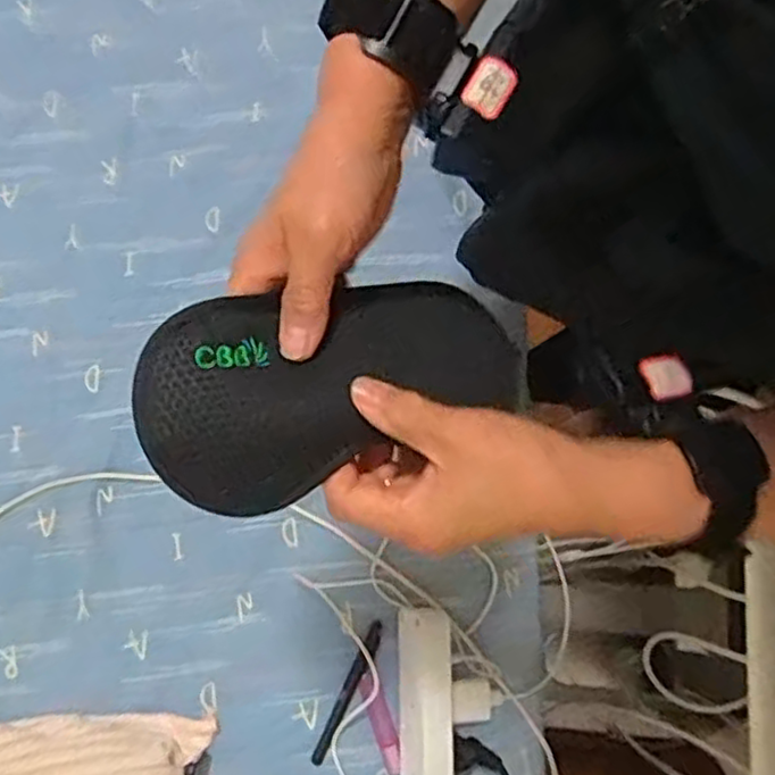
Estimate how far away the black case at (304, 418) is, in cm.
36.5
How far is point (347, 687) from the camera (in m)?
0.702
